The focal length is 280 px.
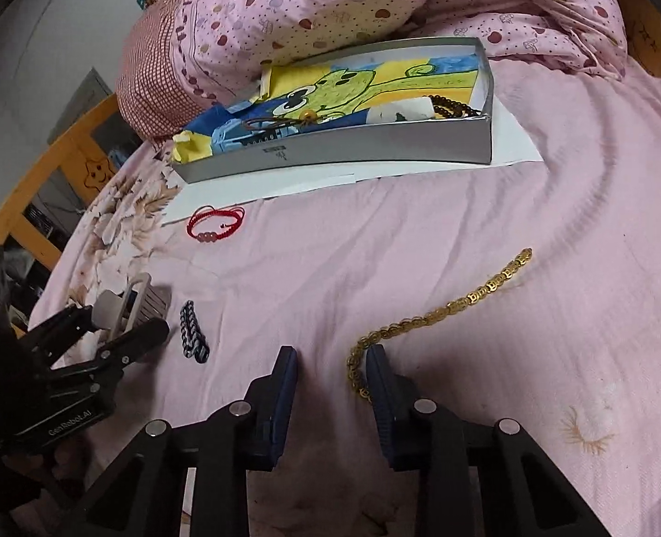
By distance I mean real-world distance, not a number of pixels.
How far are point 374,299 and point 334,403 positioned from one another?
0.050 m

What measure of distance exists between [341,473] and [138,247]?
0.298 metres

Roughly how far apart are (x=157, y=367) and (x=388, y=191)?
0.629 ft

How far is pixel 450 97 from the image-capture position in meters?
0.212

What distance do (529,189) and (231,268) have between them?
194 millimetres

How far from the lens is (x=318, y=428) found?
0.104 metres

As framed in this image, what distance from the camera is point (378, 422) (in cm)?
8.2

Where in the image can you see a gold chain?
[446,307]

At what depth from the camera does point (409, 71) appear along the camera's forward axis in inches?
10.62

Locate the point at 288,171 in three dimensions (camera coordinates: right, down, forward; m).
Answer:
(-0.035, -0.083, 0.230)

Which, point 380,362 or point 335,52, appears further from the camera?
point 335,52

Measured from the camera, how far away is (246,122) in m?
0.259

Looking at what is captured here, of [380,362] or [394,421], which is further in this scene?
[380,362]

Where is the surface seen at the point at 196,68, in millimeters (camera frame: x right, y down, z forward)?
(-217, -331, 340)

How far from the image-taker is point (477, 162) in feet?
0.514

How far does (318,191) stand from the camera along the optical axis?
0.196 m

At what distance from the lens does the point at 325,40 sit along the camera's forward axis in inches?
11.92

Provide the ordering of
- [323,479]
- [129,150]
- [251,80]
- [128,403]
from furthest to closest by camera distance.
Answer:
[129,150]
[251,80]
[128,403]
[323,479]
